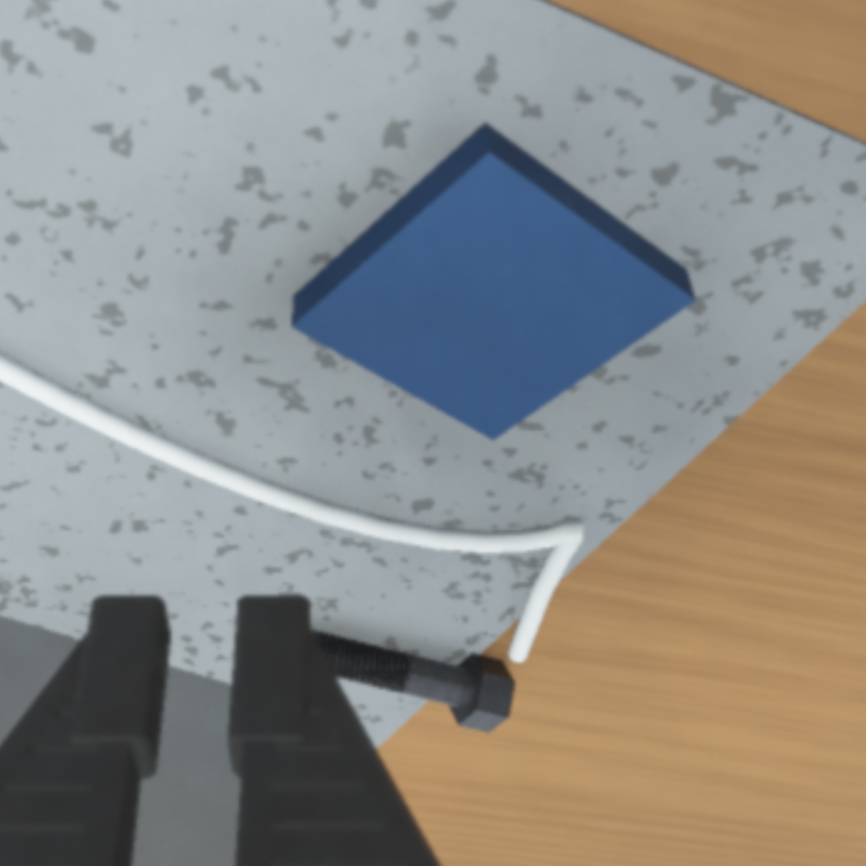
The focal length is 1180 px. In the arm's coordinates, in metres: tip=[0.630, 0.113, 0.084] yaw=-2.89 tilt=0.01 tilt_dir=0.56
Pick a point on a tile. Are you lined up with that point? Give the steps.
Tile: at (491, 287)
Spot straight below the gripper: (248, 164)
Error right in the picture ≈ 0.039 m
Error up in the picture ≈ -0.019 m
Picture right, in the arm's axes = (cos(yaw), sin(yaw)) = (cos(-2.89), sin(-2.89)) = (-0.969, -0.249)
Picture up, in the arm's axes = (-sin(yaw), cos(yaw)) = (0.249, -0.969)
Move = error right · picture right + error up · picture up = 0.039 · (-0.969, -0.249) + (-0.019) · (0.249, -0.969) = (-0.043, 0.009) m
New position = tip + move = (0.630, 0.113) + (-0.043, 0.009) = (0.587, 0.122) m
Length of the move = √((-0.043)² + 0.009²) = 0.044 m
Lined up (within 0.02 m)? 0.044 ≥ 0.02, so no
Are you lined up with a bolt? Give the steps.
Bolt: at (456, 685)
Spot straight below the gripper: (248, 164)
Error right in the picture ≈ 0.043 m
Error up in the picture ≈ -0.151 m
Picture right, in the arm's axes = (cos(yaw), sin(yaw)) = (cos(-2.89), sin(-2.89)) = (-0.969, -0.249)
Picture up, in the arm's axes = (-sin(yaw), cos(yaw)) = (0.249, -0.969)
Move = error right · picture right + error up · picture up = 0.043 · (-0.969, -0.249) + (-0.151) · (0.249, -0.969) = (-0.079, 0.136) m
New position = tip + move = (0.630, 0.113) + (-0.079, 0.136) = (0.551, 0.249) m
Length of the move = √((-0.079)² + 0.136²) = 0.157 m
Lined up (within 0.02 m)? 0.157 ≥ 0.02, so no
